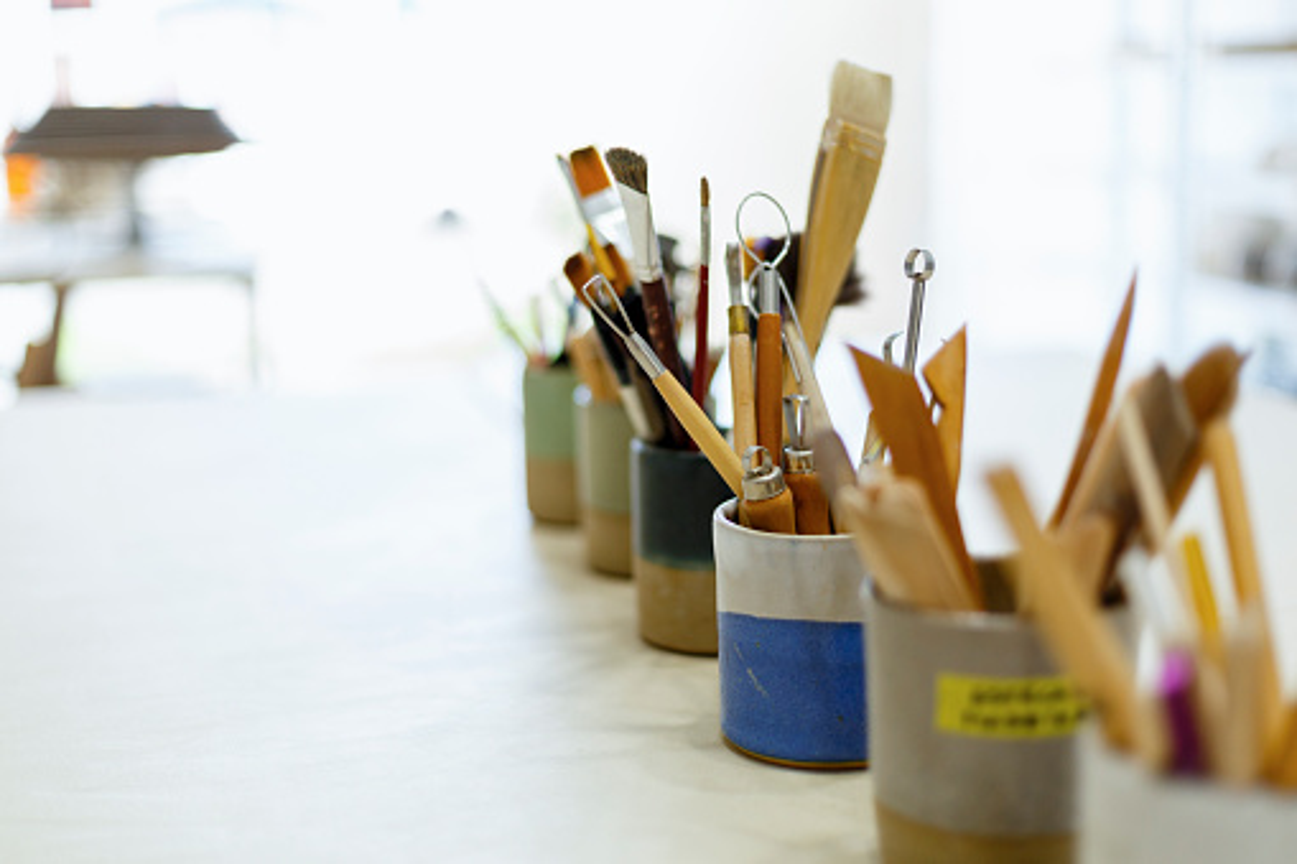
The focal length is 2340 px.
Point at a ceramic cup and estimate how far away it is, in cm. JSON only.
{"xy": [791, 646], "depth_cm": 96.2}
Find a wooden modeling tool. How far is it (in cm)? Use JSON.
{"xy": [1247, 572], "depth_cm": 78.4}
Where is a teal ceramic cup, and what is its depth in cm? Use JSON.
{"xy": [549, 444], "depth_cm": 138.9}
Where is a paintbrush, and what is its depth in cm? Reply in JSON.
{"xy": [651, 271], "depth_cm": 105.8}
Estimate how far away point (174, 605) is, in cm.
124.9
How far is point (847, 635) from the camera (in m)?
0.957
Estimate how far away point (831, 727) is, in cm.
96.7
